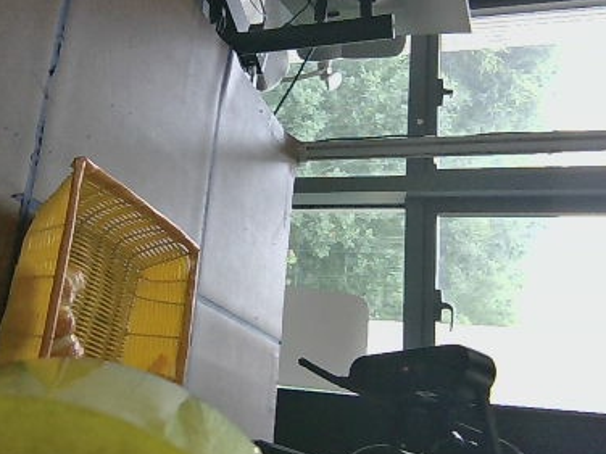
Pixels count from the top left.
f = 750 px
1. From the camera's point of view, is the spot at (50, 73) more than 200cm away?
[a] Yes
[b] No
[b]
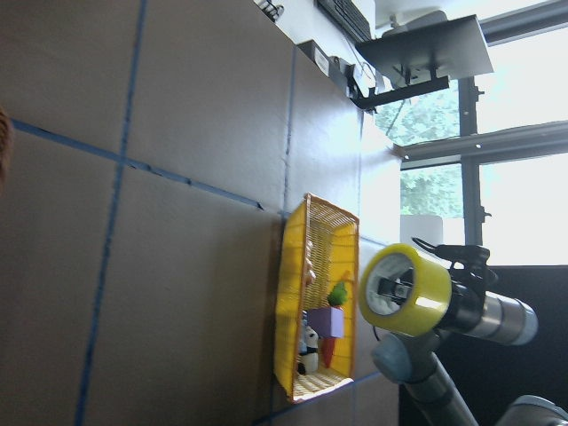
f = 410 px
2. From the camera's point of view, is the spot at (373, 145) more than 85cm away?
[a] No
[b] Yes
[b]
